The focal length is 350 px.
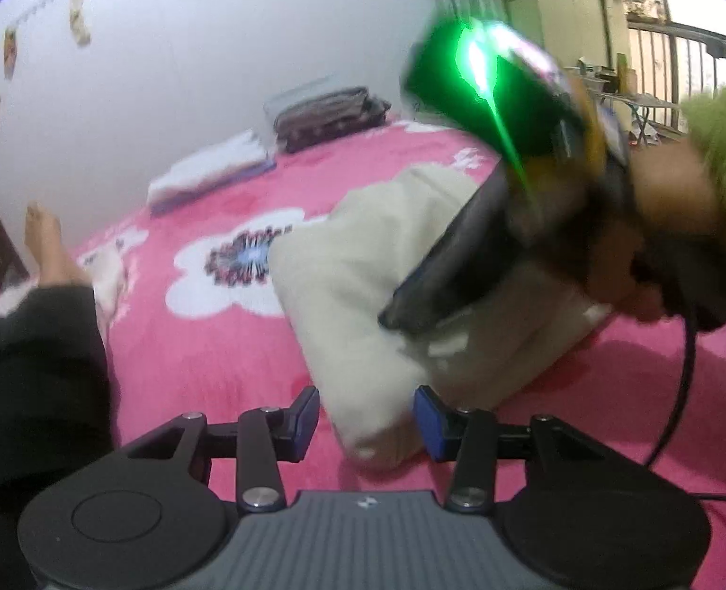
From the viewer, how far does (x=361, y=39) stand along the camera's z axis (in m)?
1.392

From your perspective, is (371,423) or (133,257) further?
(133,257)

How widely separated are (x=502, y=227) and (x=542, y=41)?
1.945 m

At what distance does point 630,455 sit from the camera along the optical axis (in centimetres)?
13.8

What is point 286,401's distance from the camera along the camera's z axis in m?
0.229

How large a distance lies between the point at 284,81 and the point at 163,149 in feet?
2.118

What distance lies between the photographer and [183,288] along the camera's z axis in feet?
1.240

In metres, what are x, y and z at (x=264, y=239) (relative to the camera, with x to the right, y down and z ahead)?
(-0.123, -0.071, 0.431)

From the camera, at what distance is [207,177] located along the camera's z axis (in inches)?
26.34

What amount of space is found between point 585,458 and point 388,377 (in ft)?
0.351

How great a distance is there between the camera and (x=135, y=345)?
1.028 feet

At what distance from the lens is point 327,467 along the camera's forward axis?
0.605 feet

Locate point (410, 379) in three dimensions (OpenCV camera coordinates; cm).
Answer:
(2.3, 4.0, 16.3)

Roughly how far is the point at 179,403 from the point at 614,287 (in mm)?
289

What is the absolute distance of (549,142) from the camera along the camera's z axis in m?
0.091

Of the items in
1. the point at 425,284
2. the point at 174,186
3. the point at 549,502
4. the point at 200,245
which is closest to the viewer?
the point at 549,502

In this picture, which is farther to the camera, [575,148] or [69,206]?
[69,206]

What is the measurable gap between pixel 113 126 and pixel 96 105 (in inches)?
6.01

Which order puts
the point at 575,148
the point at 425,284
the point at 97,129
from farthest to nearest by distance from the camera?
the point at 97,129 → the point at 425,284 → the point at 575,148

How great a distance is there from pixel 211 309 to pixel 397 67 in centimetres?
170.9

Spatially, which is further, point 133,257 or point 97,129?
point 97,129

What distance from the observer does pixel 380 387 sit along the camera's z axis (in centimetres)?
16.4

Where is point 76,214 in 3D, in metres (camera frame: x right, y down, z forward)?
(-1.445, -0.427, 1.318)
